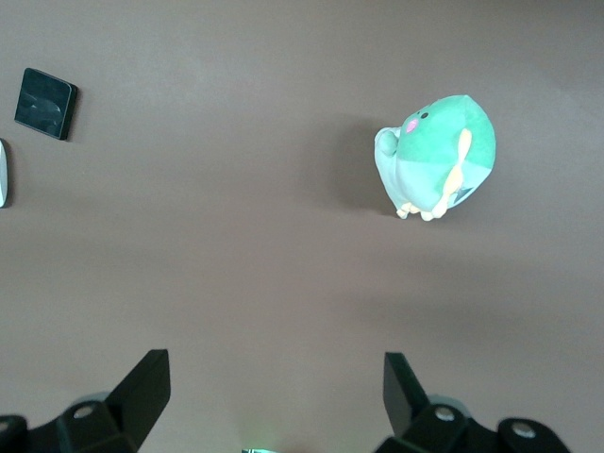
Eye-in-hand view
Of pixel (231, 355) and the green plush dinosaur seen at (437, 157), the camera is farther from pixel (231, 355).
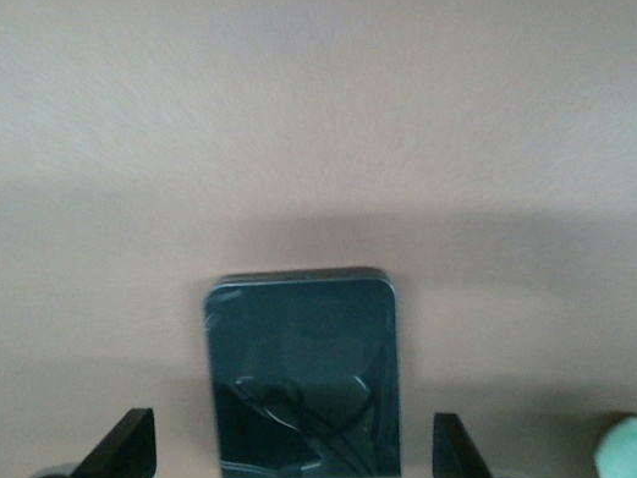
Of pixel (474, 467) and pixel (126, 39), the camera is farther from pixel (126, 39).
